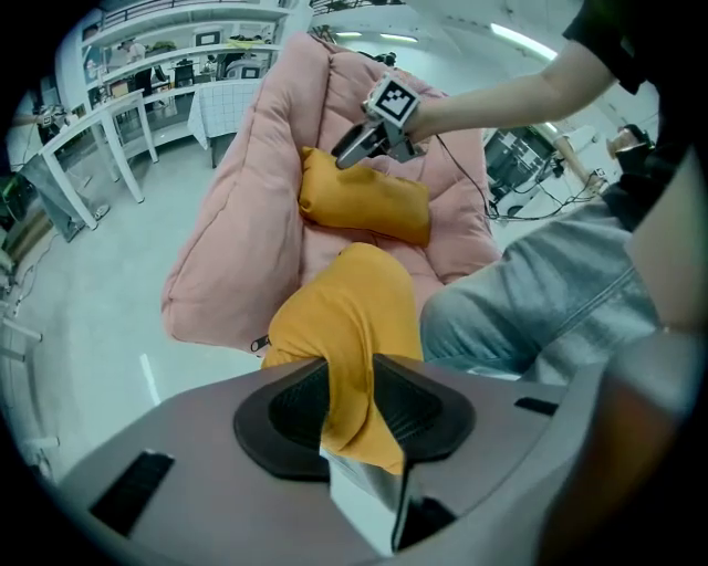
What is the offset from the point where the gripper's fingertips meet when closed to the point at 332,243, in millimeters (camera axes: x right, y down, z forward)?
(-54, -129, 245)

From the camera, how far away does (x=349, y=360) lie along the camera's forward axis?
3.86 inches

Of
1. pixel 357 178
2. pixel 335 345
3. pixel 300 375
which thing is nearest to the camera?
pixel 300 375

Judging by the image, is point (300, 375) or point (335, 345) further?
point (335, 345)

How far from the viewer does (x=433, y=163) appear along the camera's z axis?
1.379ft

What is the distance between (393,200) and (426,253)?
0.586ft

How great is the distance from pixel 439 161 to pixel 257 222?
0.52 metres

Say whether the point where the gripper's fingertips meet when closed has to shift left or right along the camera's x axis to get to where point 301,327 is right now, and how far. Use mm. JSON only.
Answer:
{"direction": "left", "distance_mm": 41}

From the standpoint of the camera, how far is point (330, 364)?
0.09m

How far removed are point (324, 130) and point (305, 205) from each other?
23.7 cm

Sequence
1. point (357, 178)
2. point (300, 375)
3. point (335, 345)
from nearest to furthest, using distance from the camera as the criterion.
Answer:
point (300, 375) → point (335, 345) → point (357, 178)

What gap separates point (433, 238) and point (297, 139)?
16.98 inches

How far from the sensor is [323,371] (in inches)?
3.45

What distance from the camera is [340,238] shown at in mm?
369

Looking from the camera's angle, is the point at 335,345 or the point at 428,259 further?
the point at 428,259

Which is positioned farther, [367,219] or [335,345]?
[367,219]

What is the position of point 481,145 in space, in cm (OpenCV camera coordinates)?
(40.7, -42.3, 36.1)

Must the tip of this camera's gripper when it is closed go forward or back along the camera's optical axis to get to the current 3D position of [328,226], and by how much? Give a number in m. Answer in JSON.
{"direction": "forward", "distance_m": 0.261}

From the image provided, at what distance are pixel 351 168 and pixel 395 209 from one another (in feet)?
0.46

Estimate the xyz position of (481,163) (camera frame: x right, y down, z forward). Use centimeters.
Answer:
(38.0, -34.3, 35.9)

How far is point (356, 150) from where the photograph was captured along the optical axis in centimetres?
26.6

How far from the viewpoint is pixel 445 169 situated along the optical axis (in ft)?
1.34

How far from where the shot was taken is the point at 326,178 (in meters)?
0.31

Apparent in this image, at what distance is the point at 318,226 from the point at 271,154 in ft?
0.58

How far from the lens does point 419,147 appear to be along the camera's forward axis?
0.28 meters

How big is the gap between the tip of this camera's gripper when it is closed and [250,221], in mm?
186

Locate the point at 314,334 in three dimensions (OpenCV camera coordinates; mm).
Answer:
(-24, 35, 98)
